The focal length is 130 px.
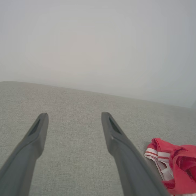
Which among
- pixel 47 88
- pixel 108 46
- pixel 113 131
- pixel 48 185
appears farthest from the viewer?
pixel 108 46

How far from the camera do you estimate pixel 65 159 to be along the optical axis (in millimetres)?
231

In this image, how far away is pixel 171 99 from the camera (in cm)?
79.1

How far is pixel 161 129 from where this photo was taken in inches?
13.70

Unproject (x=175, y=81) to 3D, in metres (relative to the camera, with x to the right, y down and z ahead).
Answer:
(0.385, -0.081, 0.732)

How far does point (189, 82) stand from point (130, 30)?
16.56 inches

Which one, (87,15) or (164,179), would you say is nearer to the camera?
(164,179)

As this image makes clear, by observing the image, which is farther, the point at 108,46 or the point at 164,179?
the point at 108,46

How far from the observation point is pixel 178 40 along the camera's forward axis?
24.54 inches

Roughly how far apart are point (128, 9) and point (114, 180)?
0.548 m

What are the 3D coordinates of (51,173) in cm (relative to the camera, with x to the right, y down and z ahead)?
(-7.4, 12.2, 20.5)

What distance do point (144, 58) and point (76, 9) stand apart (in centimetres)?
36.2

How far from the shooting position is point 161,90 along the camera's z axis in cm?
75.0

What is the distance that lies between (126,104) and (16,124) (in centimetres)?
30.0

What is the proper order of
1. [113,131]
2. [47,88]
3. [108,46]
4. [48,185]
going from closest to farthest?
[113,131], [48,185], [47,88], [108,46]

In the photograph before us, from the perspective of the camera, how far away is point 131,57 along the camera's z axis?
2.041 ft

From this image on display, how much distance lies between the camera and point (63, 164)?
0.224 metres

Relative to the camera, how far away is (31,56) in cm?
52.8

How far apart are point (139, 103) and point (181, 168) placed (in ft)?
0.729

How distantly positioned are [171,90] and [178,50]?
21.0 cm

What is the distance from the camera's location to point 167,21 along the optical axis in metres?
0.565

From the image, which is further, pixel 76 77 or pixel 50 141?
pixel 76 77

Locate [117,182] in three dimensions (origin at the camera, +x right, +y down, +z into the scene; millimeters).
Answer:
(31, 138, 226)
